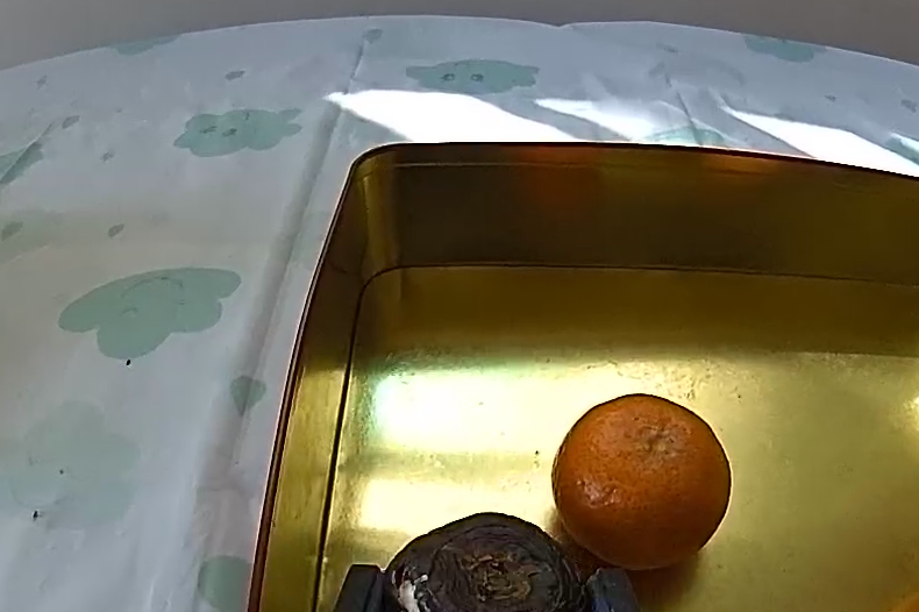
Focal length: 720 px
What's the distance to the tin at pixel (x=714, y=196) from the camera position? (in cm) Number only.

22

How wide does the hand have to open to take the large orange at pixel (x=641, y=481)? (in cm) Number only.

4

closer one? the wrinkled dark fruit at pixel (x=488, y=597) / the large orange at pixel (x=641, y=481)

wrinkled dark fruit

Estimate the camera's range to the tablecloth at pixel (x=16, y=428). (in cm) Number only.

20

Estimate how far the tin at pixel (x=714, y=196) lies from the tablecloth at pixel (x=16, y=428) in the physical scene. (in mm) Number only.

241

